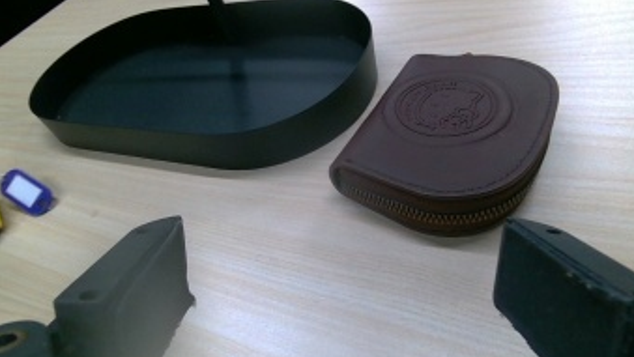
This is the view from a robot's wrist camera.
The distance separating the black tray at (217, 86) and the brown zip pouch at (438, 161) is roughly 8.0 in.
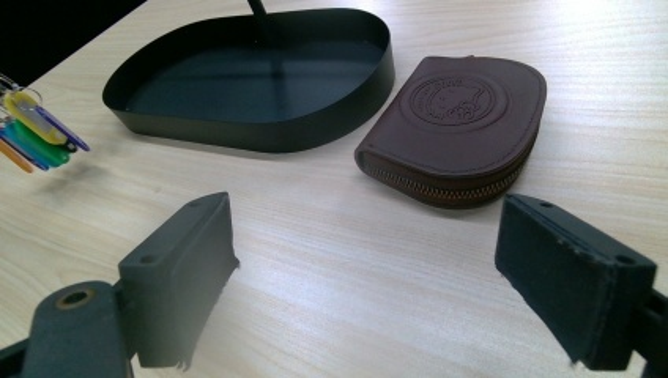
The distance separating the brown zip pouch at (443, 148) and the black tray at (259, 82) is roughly 8.1 in.
